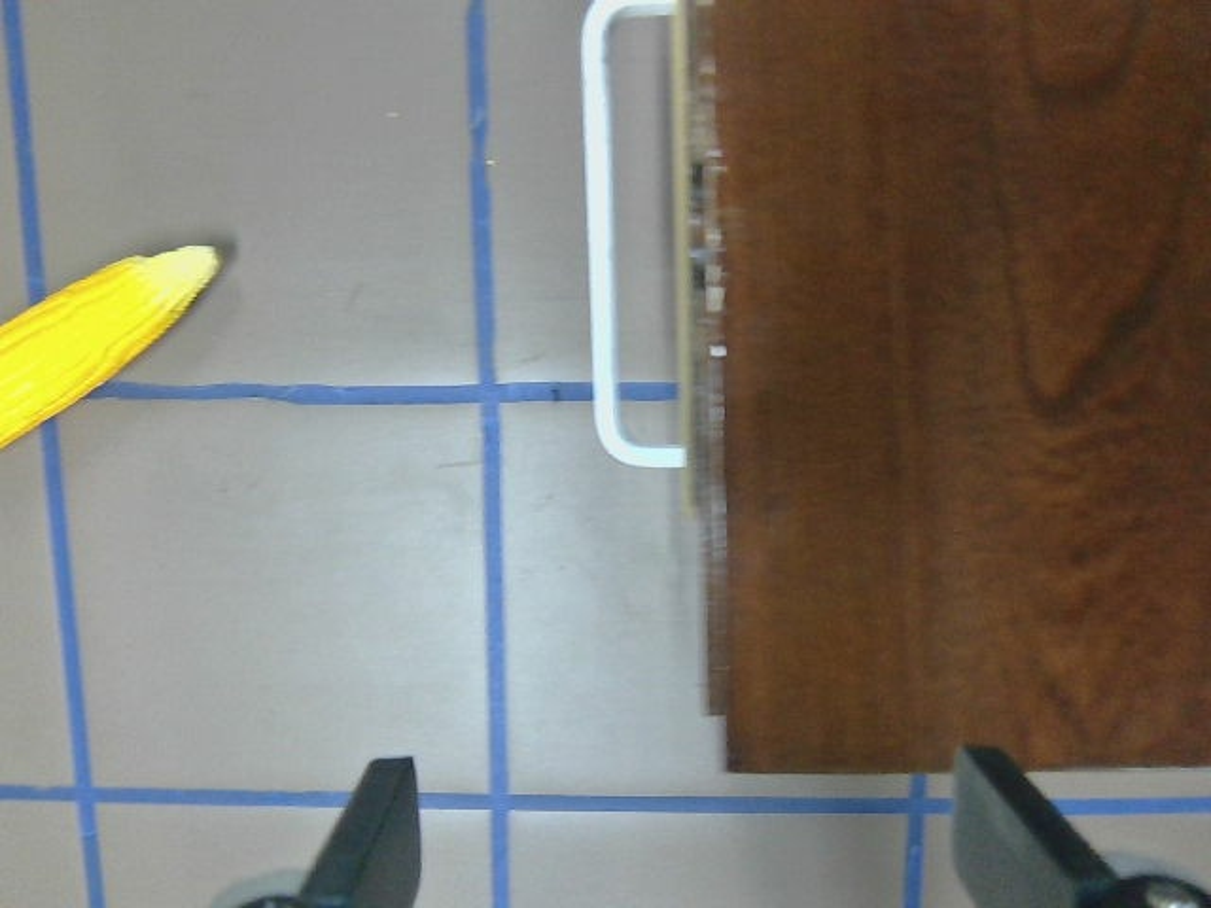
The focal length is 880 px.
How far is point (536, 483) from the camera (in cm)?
48.1
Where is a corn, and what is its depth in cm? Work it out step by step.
Location: (69, 341)
Opposite edges: (68, 287), (120, 368)
Size in the image = √((120 - 68)² + (368 - 287)²) = 96 px
Actual size ≈ 4.5 cm
Depth = focal length · actual size / size in the image = 880 · 4.5 / 96 = 41.2 cm
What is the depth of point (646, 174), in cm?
45.8
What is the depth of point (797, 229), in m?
0.26
